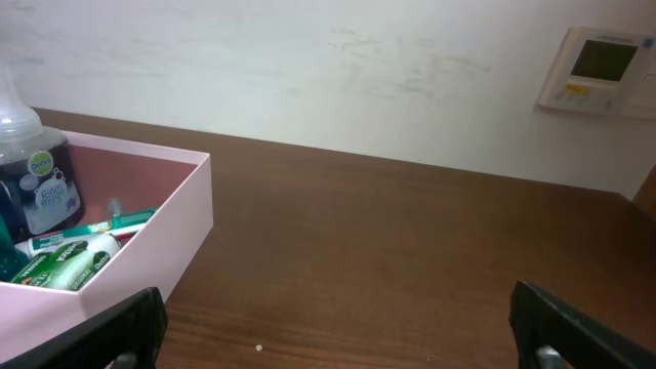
farther target (the spot at pixel [37, 165], the spot at pixel [544, 296]): the spot at pixel [37, 165]
measured depth of the spot at pixel [462, 42]: 0.527 m
the spot at pixel [581, 53] camera range: 0.513 m
the spot at pixel [69, 116] camera distance: 0.614 m
